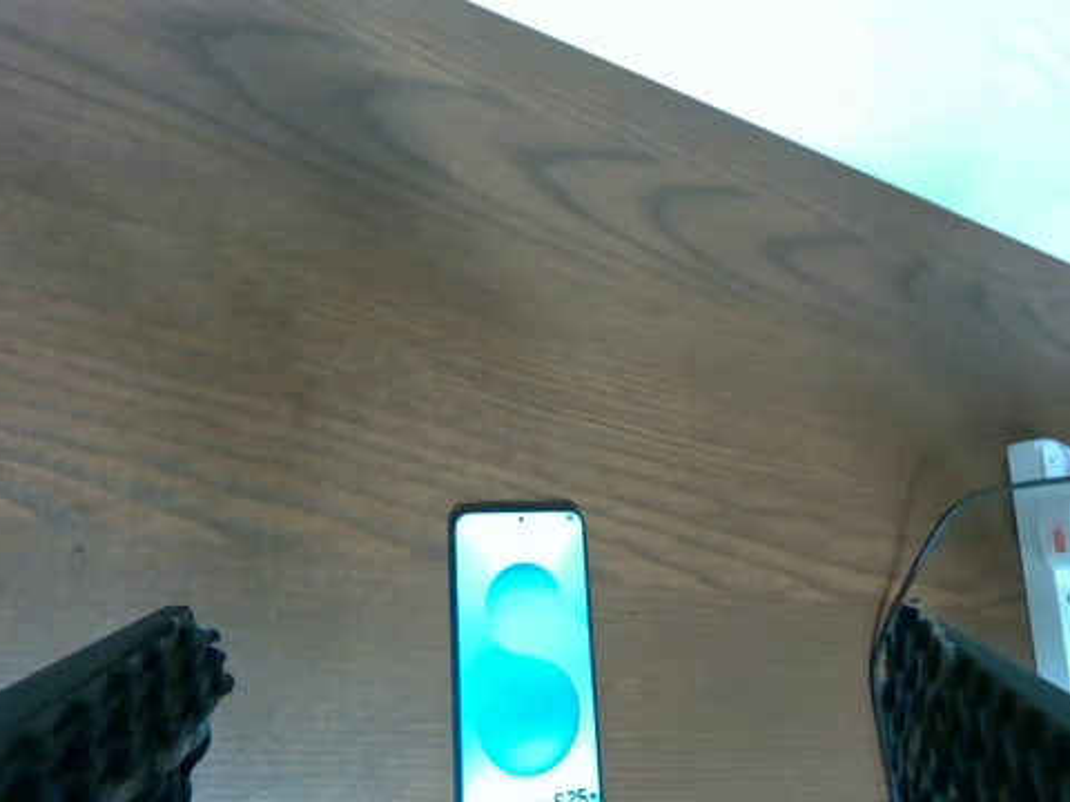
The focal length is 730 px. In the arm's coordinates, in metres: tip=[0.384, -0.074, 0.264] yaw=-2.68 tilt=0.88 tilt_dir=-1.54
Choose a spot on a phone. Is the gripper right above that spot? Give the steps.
Phone: pixel (520, 591)
Going straight down, the gripper lands at: (283, 643)
Error right in the image ≈ 0.110 m
Error up in the image ≈ 0.026 m
Image right, in the arm's axes = (cos(yaw), sin(yaw)) = (cos(-2.68), sin(-2.68)) = (-0.895, -0.445)
Image up, in the arm's axes = (-sin(yaw), cos(yaw)) = (0.445, -0.895)
Move = error right * image right + error up * image up = 0.110 * (-0.895, -0.445) + 0.026 * (0.445, -0.895) = (-0.087, -0.072) m
Goal = tip + move = (0.384, -0.074) + (-0.087, -0.072) = (0.297, -0.146) m
Length of the move = sqrt((-0.087)^2 + (-0.072)^2) = 0.113 m
Lined up (within 0.02 m)? 0.113 >= 0.02, so no
